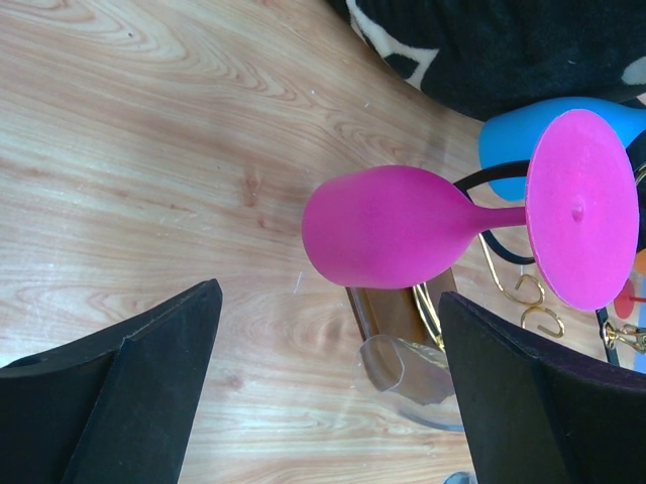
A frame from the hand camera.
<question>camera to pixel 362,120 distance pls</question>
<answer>41.3 centimeters</answer>
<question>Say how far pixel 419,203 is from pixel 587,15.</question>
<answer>18.5 centimeters</answer>
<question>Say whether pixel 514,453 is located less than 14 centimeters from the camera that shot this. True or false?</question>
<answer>True</answer>
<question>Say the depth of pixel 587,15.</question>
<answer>25.5 centimeters</answer>
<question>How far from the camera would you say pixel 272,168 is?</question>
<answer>36.1 centimeters</answer>
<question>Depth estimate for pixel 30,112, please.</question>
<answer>26.9 centimeters</answer>
